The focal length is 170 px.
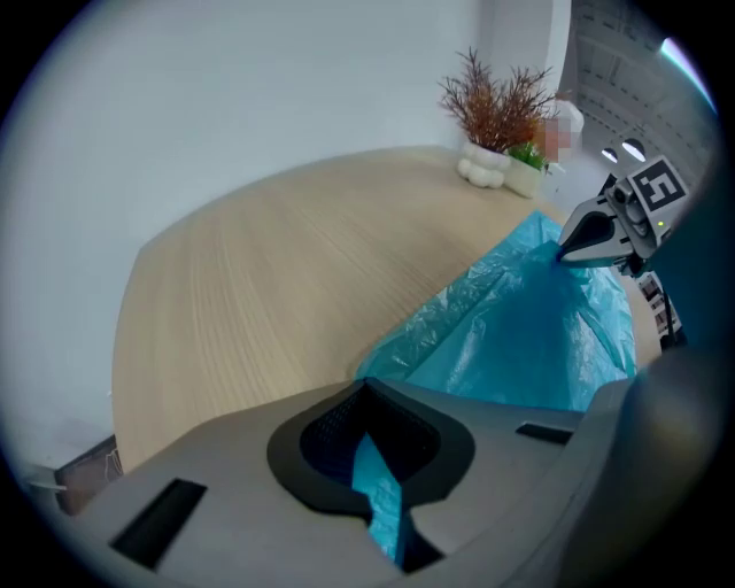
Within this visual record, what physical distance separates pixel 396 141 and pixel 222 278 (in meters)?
0.600

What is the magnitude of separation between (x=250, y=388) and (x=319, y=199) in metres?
0.301

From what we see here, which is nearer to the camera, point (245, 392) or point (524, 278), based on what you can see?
point (245, 392)

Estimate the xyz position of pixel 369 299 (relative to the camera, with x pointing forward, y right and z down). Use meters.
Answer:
(0.170, 0.003, 0.008)

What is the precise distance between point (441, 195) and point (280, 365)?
0.353 m

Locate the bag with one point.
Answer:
(541,320)

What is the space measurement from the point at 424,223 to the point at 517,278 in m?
0.143

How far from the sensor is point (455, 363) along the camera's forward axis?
0.449ft

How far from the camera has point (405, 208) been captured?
0.258 metres

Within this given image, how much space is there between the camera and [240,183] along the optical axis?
0.298m

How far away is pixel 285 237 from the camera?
0.763 feet

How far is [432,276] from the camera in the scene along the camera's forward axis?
182 millimetres

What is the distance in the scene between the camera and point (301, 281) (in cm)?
18.6

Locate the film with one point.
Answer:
(378,493)

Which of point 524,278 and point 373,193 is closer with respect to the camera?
point 524,278

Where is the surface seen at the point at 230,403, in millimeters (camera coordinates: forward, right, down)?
(116, -122, 102)

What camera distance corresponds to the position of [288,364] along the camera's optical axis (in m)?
0.137

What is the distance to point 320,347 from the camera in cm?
14.5
